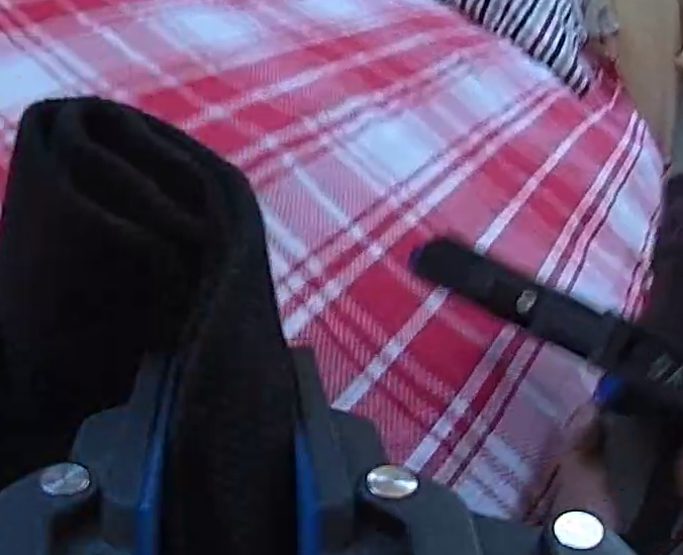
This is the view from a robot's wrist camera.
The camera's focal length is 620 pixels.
I'd like the distance from the camera to the surface at (74, 500). Round it. Answer: 7cm
Say how far the surface at (594, 378) is from the surface at (611, 460). Round it. Answer: 10cm
how far away is the surface at (594, 378) from the camera in this shot
Round it. Answer: 32cm
